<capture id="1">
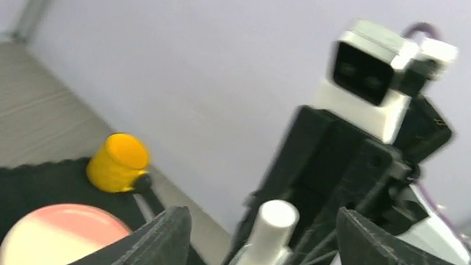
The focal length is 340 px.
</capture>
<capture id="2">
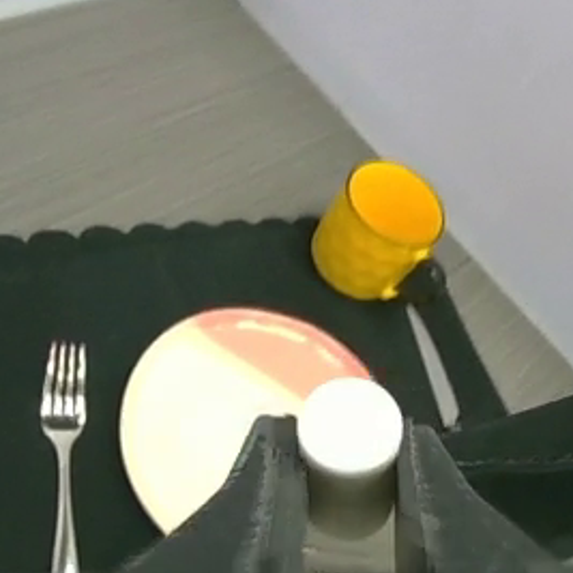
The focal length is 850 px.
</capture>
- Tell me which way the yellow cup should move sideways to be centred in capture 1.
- right
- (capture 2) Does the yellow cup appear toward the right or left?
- right
